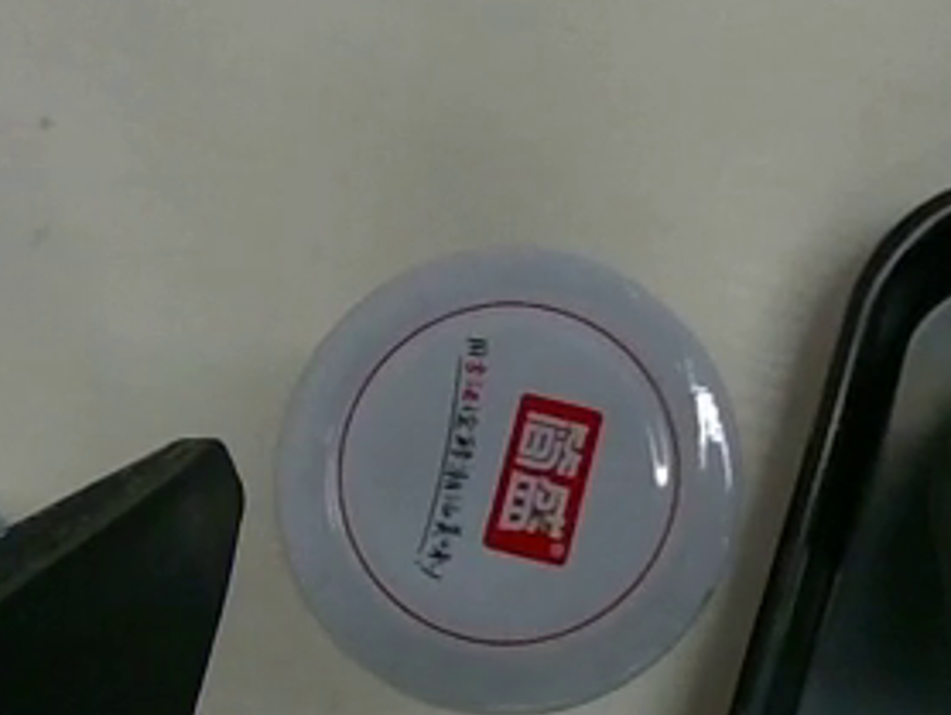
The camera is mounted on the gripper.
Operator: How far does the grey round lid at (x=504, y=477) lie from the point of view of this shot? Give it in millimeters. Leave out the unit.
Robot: 173
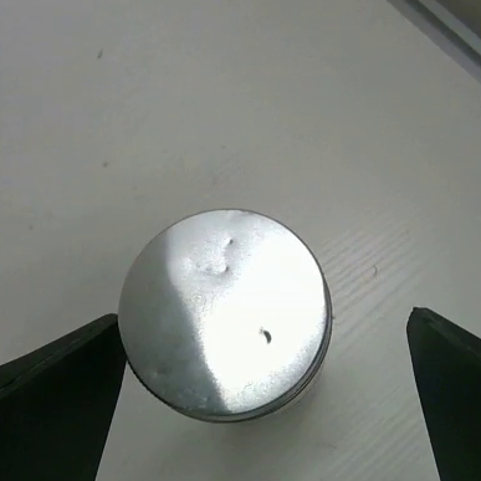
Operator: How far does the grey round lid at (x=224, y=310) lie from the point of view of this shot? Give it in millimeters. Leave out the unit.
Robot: 131
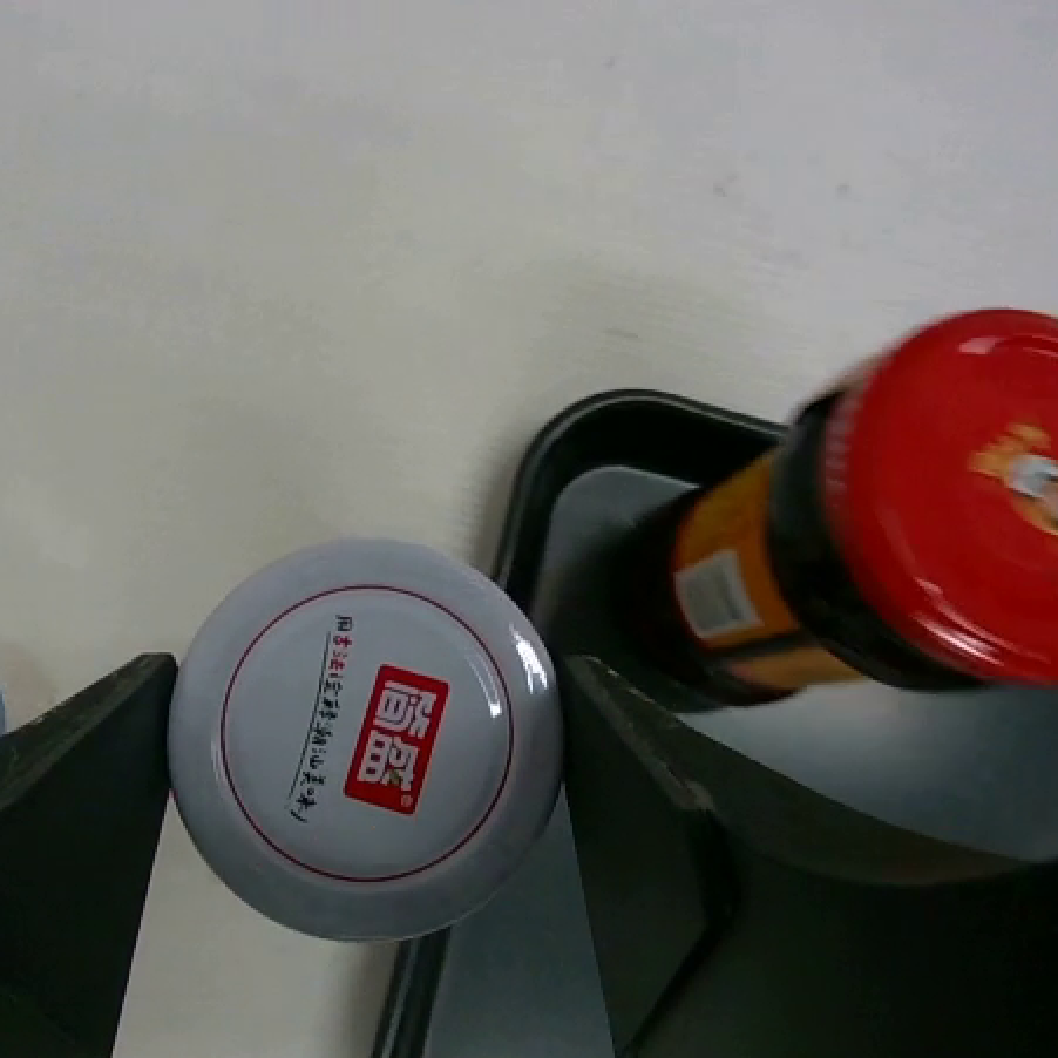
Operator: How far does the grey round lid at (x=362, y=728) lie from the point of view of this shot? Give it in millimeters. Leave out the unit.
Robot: 136
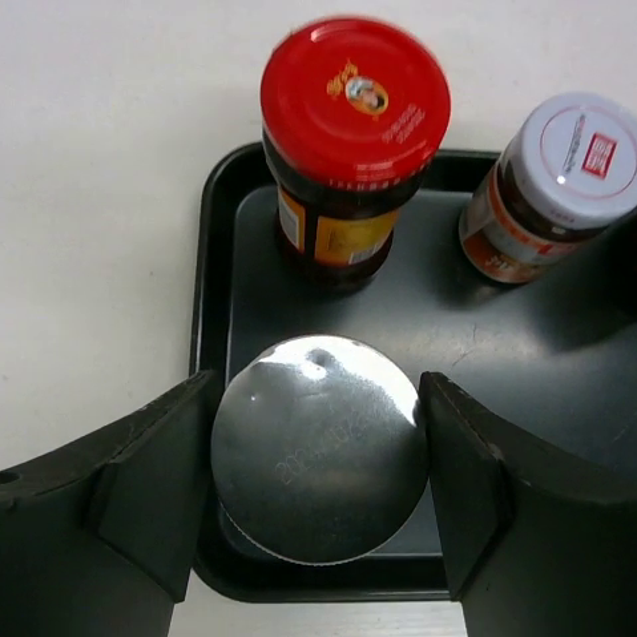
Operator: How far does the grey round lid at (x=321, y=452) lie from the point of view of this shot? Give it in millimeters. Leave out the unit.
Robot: 127
